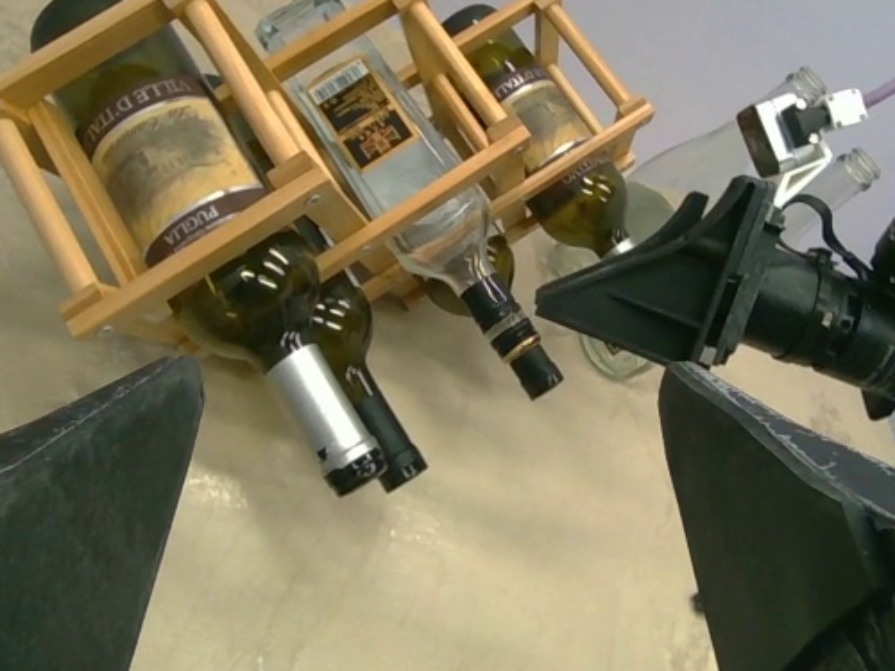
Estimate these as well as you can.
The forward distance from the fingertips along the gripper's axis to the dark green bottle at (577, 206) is 13.0 in.
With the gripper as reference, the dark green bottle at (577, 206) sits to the right.
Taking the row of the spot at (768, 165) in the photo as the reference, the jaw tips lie below it.
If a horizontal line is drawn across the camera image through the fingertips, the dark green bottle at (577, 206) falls above it.
